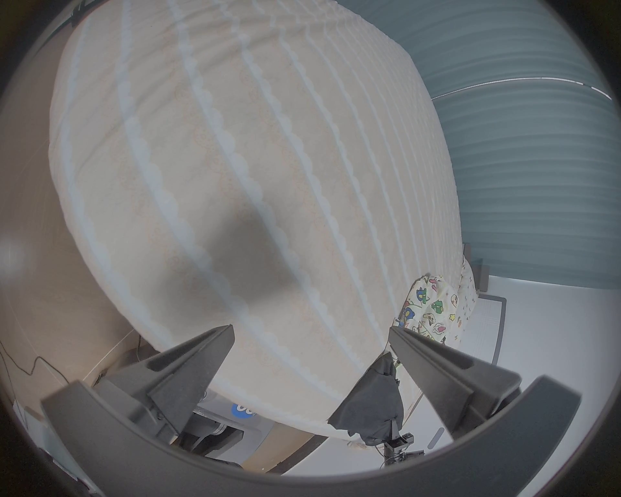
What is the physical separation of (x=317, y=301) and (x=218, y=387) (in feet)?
0.528

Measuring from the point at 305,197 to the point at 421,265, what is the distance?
1.373 ft

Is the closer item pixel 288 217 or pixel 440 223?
pixel 288 217

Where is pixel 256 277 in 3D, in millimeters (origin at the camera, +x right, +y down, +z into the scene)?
(-54, 29, 164)

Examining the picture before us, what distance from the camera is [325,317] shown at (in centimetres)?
22.4

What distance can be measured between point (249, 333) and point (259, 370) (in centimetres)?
5.5

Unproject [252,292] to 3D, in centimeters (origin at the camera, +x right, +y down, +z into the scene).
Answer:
(-5.7, 4.4, 16.2)

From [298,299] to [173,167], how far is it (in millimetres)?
187

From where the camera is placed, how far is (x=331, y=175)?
213 millimetres

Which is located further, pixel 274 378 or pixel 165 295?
pixel 274 378

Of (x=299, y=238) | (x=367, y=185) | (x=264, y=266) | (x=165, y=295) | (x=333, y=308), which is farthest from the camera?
(x=367, y=185)

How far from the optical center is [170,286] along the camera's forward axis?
11.8 centimetres

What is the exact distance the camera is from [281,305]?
7.18 inches

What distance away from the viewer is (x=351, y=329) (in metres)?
0.260

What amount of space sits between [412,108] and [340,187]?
0.538m

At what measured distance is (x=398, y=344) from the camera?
0.076 metres

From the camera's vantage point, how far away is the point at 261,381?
16.9 centimetres

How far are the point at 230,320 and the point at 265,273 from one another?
0.059 meters

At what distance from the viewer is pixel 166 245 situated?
4.54 inches

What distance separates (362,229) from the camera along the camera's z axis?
10.07 inches

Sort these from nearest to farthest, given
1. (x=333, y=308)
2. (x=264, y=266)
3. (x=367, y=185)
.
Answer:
(x=264, y=266) → (x=333, y=308) → (x=367, y=185)

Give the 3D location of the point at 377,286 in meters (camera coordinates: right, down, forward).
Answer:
(0.127, 0.070, 0.294)
